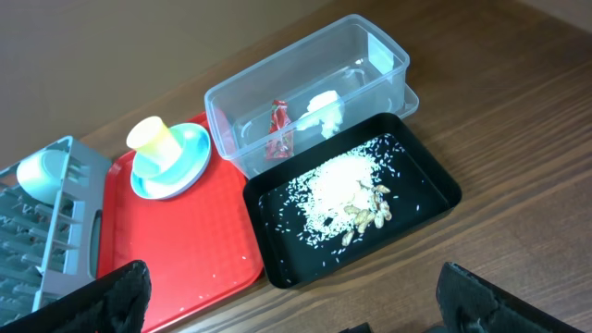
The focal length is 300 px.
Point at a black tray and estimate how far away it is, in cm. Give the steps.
Position in the image: (424, 197)
Edge pixels: (257, 241), (430, 155)
Size in pixels = √((430 − 257)² + (241 − 155)²) = 193 px
Actual size ≈ 27.0 cm
Distance = focal length × actual size ÷ size in pixels = 300 × 27.0 ÷ 193 = 42.0 cm
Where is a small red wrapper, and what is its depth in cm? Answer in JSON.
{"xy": [280, 146], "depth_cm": 45.9}
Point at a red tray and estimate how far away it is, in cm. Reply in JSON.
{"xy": [186, 232], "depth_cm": 51.0}
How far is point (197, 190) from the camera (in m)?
0.555
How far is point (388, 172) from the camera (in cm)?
44.9
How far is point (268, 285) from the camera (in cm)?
41.7
